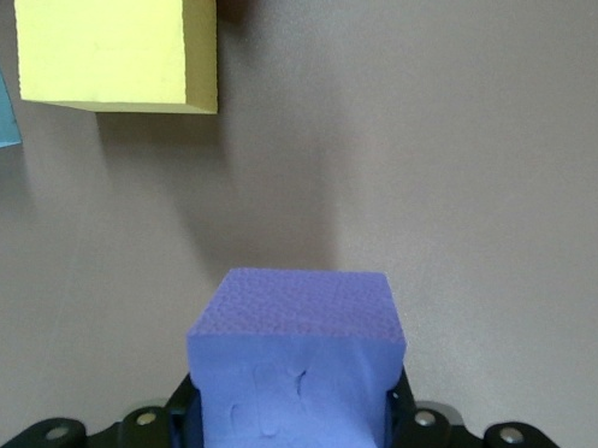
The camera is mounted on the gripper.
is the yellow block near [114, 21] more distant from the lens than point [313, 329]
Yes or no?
yes
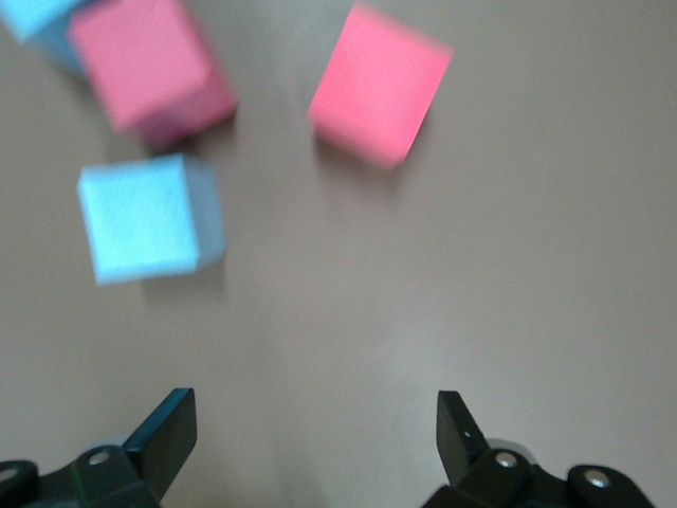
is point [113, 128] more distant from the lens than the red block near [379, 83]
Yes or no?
yes
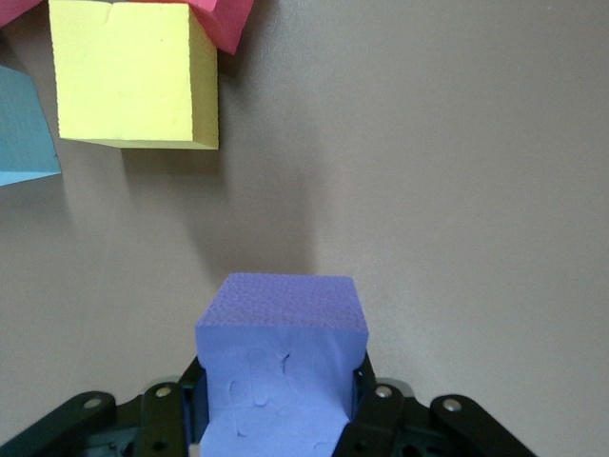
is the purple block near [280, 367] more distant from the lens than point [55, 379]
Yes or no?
no
